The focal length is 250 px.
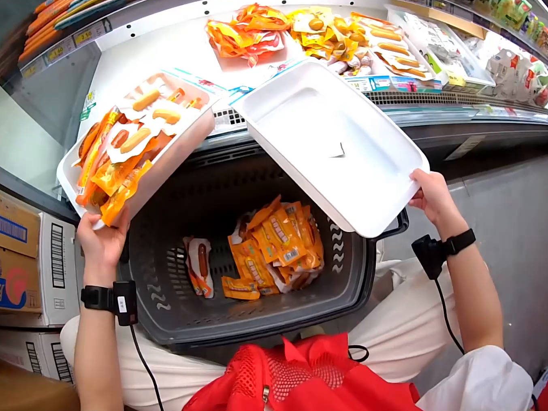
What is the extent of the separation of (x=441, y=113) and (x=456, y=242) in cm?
51.7

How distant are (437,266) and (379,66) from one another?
539 millimetres

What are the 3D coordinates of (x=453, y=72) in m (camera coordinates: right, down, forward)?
(0.557, -0.410, 0.537)

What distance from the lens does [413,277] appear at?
0.45m

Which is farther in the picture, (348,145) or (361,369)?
(348,145)

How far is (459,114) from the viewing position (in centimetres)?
61.0

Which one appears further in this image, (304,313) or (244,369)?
(304,313)

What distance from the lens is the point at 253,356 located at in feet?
1.11

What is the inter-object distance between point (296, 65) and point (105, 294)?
0.53 meters

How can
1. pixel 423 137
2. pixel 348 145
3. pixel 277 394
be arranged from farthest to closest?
1. pixel 423 137
2. pixel 348 145
3. pixel 277 394

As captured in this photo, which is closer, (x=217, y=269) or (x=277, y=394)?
(x=277, y=394)

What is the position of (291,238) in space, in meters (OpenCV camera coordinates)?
(0.044, 0.085, 0.636)

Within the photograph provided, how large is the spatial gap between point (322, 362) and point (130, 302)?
0.32m

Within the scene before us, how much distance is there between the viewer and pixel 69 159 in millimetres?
373

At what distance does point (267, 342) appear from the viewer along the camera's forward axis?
491 mm

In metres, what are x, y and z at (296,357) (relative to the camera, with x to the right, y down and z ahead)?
(0.039, 0.252, 0.360)

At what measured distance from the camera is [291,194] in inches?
27.59

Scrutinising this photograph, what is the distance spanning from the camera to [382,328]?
1.268 ft

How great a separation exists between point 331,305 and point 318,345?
0.262 ft

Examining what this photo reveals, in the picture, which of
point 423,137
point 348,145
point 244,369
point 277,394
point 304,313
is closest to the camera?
point 277,394

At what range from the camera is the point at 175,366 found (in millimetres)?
328

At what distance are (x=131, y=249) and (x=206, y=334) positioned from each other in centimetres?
23.6

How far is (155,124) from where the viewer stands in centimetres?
39.4
